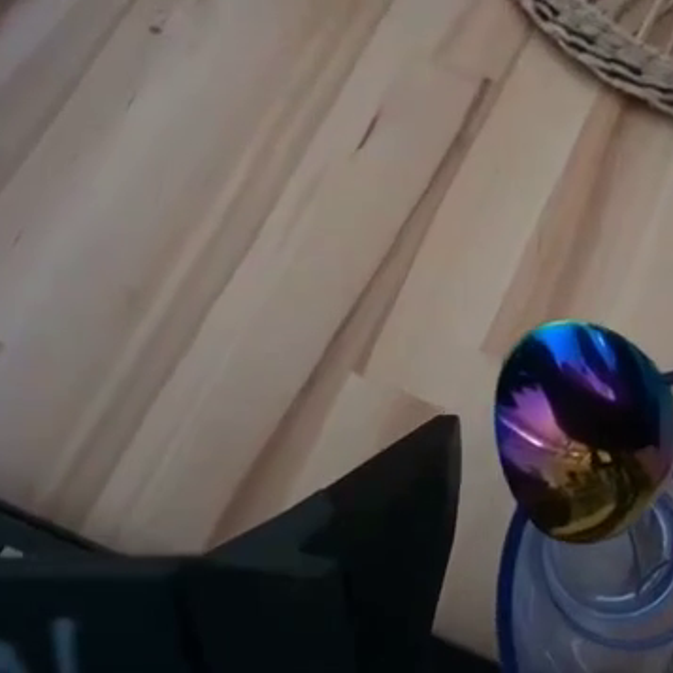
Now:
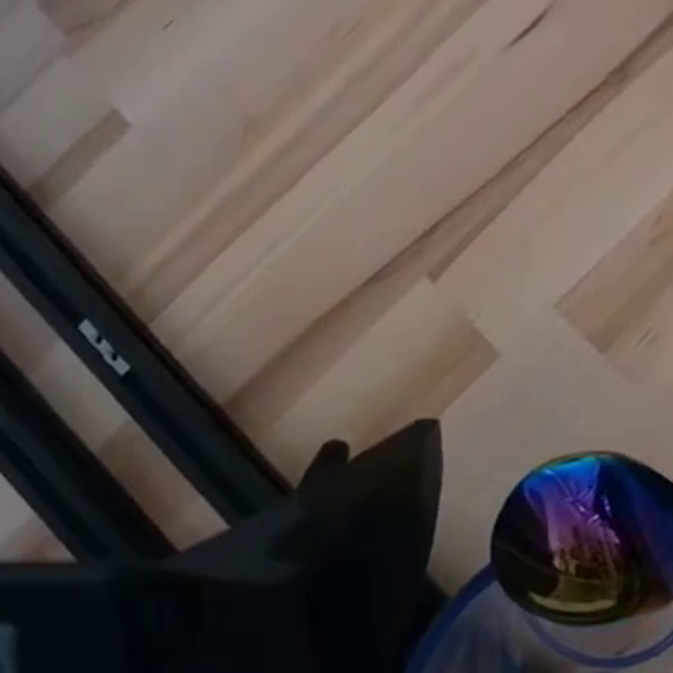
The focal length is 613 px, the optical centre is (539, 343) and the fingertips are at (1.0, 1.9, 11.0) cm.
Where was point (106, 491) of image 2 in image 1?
out of view
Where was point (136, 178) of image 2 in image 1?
[22, 391]
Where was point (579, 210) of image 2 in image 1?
[470, 259]
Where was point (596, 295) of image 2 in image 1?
[515, 322]
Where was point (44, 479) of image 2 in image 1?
out of view
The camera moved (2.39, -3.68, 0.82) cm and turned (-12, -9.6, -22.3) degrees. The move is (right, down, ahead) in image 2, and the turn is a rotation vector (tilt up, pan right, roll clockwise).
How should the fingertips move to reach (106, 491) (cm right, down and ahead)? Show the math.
In image 1: out of view, so can't triangulate
Depth by eye: about 24.8 cm
Right of the camera: about -17.8 cm
Down from the camera: about 6.0 cm
From the fingertips = (right, down, depth) - fingertips = (-17.8, 6.0, 24.8) - (1.0, 1.9, 11.0) = (-18.8, 4.1, 13.8) cm
Would the fingertips close on that exact spot? no
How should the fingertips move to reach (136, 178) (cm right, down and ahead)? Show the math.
In image 1: (22, 391)
Lens distortion: small
Corrected for the turn = (22, 391) rotated by (12, 9.6, 22.3) degrees = (203, 100)
Shift in y = 100 - 178 = -78 px
Pixels from centre = 100 - 343 = -243 px
Depth = (focal length * move down - pixels from centre * move ahead) / shift = (613 * (-3.68) - (-243) * 0.82) / (-78) = (-2255.84 - (-199.26)) / (-78) = -2056.58 / (-78) = 26.4 cm
Right of the camera: about -17.6 cm
Down from the camera: about -7.2 cm
From the fingertips = (right, down, depth) - fingertips = (-17.6, -7.2, 26.4) - (1.0, 1.9, 11.0) = (-18.6, -9.1, 15.4) cm
Would the fingertips close on that exact spot? no
